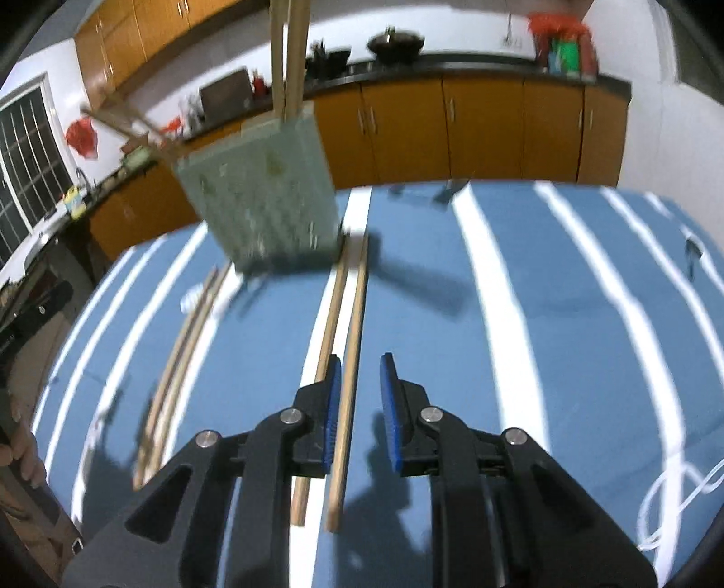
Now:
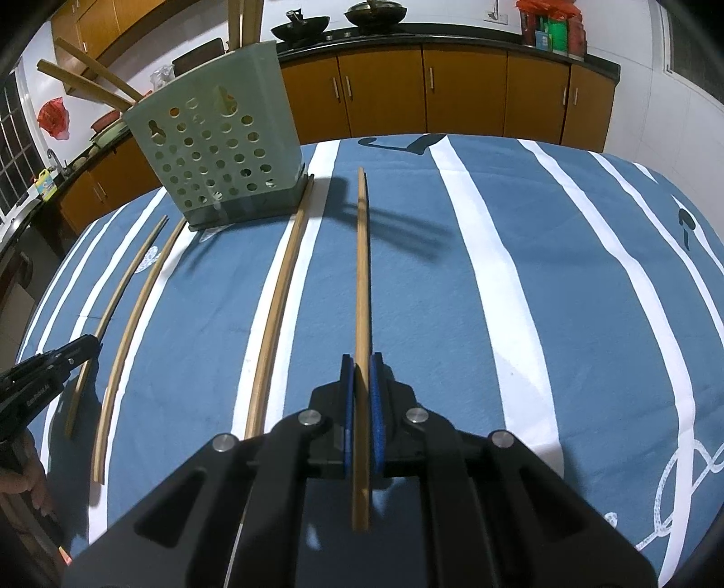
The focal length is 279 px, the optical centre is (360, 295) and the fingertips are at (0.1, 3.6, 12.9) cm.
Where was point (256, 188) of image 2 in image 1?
[300, 243]
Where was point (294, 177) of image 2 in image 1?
[335, 234]
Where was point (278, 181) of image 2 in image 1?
[320, 237]
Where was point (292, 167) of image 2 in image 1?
[333, 224]
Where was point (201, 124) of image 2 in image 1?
[250, 184]
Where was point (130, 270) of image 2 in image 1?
[179, 307]
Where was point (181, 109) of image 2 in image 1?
[231, 169]
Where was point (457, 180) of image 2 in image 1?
[479, 233]
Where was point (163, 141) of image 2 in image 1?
[213, 196]
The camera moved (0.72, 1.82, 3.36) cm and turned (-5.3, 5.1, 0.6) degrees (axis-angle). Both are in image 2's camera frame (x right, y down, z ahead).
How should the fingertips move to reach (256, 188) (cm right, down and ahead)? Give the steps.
Match in image 1: (300, 243)
Lens distortion: too large to triangulate
Estimated depth: about 20.5 cm
Right of the camera: about -8.5 cm
Down from the camera: about -8.7 cm
Offset = (right, down, depth) - fingertips = (-8.5, -8.7, 20.5) - (0.1, 3.6, 12.9) = (-8.6, -12.3, 7.6) cm
Would closing now pinch that exact spot? no
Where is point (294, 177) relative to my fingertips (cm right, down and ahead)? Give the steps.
Match in image 1: (335, 234)
Lens distortion: too large to triangulate
Estimated depth: about 20.4 cm
Right of the camera: about -5.2 cm
Down from the camera: about -9.3 cm
Offset = (right, down, depth) - fingertips = (-5.2, -9.3, 20.4) - (0.1, 3.6, 12.9) = (-5.3, -12.9, 7.5) cm
Would closing now pinch that exact spot? no
